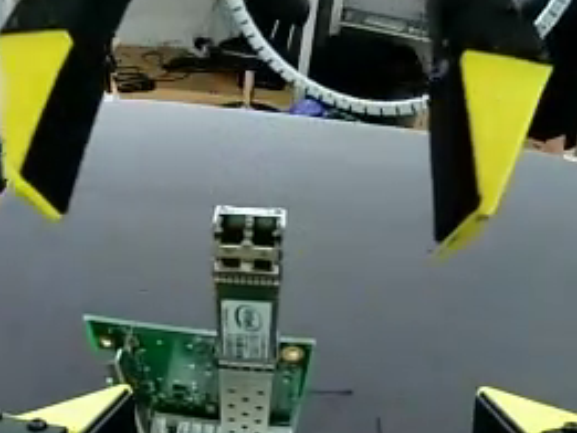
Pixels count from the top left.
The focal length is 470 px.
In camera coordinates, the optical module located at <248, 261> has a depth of 111 millimeters.
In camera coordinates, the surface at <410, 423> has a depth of 257 millimeters.
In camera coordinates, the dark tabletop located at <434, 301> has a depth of 341 millimeters.
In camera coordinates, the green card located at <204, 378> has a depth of 133 millimeters.
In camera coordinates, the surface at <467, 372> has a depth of 289 millimeters.
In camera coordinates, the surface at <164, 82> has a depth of 2636 millimeters.
